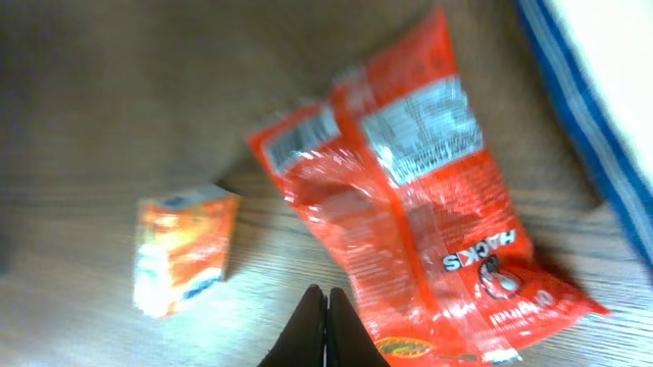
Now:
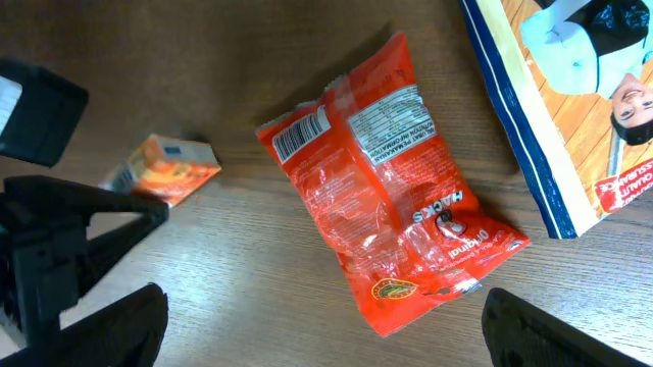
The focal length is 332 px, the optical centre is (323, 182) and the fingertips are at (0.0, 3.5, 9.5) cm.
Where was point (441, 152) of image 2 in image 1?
[489, 173]
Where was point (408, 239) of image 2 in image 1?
[433, 289]
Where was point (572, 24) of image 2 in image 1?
out of view
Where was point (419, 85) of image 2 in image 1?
[462, 80]
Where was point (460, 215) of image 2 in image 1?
[510, 265]
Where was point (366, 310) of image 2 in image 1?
out of view
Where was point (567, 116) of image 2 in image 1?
out of view
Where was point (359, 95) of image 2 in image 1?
[379, 89]
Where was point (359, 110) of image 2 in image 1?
[378, 109]
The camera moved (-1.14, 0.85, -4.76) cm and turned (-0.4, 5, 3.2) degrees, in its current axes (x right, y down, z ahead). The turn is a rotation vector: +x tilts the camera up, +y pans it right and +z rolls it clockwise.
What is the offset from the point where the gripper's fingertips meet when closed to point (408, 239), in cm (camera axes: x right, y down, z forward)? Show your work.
Match in image 1: (433, 289)
Lens distortion: small
Without the rotation = (433, 289) rotated by (0.4, -5, -3.2) degrees = (407, 278)
Disparity in y = 278 - 239 = 39 px
Pixels from centre = 278 - 182 = 96 px
Depth = (focal length × move down - pixels from centre × move ahead) / disparity = (332 × 0.85 - 96 × (-4.76)) / 39 = (282.2 - (-456.96)) / 39 = 739.16 / 39 = 19.0 cm
Right of the camera = (x - centre x) × depth / focal length = (408 - 323) × 19.0 / 332 = 4.9 cm
Down from the camera = (y - centre y) × depth / focal length = (239 - 182) × 19.0 / 332 = 3.3 cm
Offset = (right, down, depth) - fingertips = (4.9, 3.3, 19.0) - (0.0, 3.5, 9.5) = (4.9, -0.2, 9.5) cm
Between the fingers? no
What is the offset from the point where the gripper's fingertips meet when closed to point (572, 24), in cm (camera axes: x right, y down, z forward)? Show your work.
Match in image 1: out of view, so can't triangulate
Estimated depth ≈ 13.4 cm
Right of the camera ≈ 10.2 cm
Down from the camera ≈ -6.4 cm
Offset = (right, down, depth) - fingertips = (10.2, -6.4, 13.4) - (0.0, 3.5, 9.5) = (10.2, -9.9, 3.9) cm
Between the fingers? no
